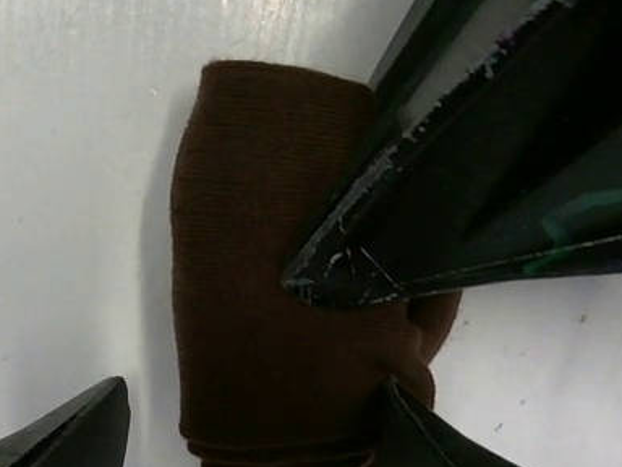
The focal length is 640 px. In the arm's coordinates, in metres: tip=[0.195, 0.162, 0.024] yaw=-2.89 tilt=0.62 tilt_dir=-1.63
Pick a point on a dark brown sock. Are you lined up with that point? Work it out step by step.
Dark brown sock: at (274, 368)
Going straight down, the gripper lands at: (248, 395)
Offset right in the image ~ 0.003 m
Offset up in the image ~ 0.012 m
Image right, in the arm's axes = (cos(yaw), sin(yaw)) = (cos(-2.89), sin(-2.89)) = (-0.969, -0.249)
Image up, in the arm's axes = (-sin(yaw), cos(yaw)) = (0.249, -0.969)
Move = offset right * image right + offset up * image up = 0.003 * (-0.969, -0.249) + 0.012 * (0.249, -0.969) = (0.000, -0.012) m
New position = tip + move = (0.195, 0.162) + (0.000, -0.012) = (0.195, 0.150) m
Distance to move = sqrt(0.000**2 + (-0.012)**2) = 0.012 m
Lined up (within 0.02 m)? 0.012 < 0.02, so yes
